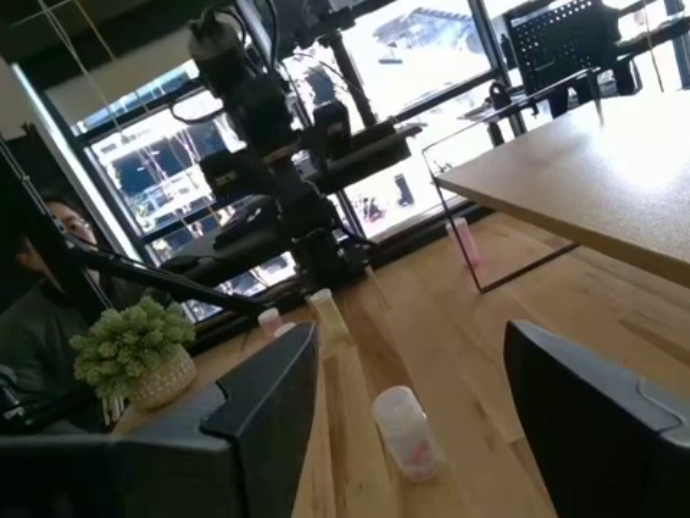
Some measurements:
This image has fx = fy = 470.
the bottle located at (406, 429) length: 6.8 cm
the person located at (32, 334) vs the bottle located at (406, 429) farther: the person
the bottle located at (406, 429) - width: 3.3 cm
